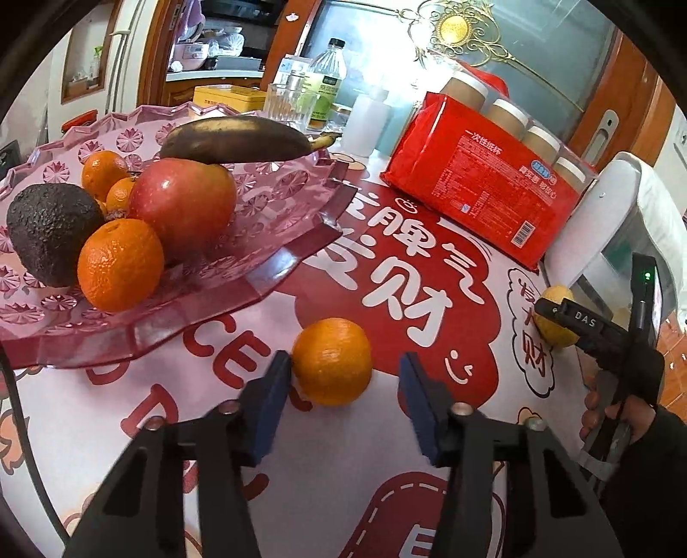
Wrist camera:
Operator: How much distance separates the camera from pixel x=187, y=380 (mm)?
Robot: 107 mm
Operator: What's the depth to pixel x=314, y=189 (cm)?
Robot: 14.5 cm
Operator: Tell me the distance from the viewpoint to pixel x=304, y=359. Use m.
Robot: 0.102 m
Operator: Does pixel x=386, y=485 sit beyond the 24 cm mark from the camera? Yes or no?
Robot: no
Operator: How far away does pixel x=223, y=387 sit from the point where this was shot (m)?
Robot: 0.113 m
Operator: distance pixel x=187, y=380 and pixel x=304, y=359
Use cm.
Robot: 6.3 cm
